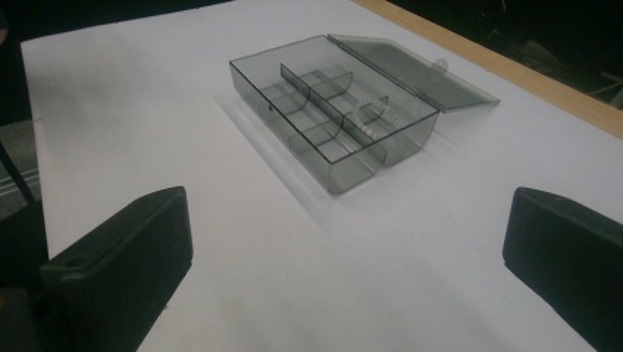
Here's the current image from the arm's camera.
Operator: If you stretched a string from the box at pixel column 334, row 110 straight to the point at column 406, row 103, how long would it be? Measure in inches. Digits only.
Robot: 2.8
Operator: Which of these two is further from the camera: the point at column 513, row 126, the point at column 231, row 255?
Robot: point at column 513, row 126
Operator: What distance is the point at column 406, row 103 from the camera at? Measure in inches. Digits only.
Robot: 12.4
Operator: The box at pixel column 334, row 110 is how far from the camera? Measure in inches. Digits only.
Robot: 12.6
